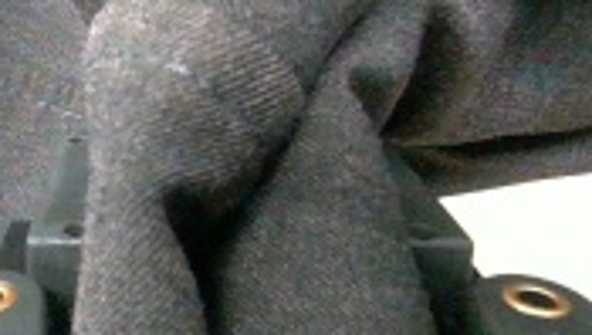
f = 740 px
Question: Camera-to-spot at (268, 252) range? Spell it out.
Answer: Eight centimetres

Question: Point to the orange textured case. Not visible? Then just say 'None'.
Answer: None

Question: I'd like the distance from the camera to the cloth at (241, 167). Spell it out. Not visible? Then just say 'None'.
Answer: Seven centimetres

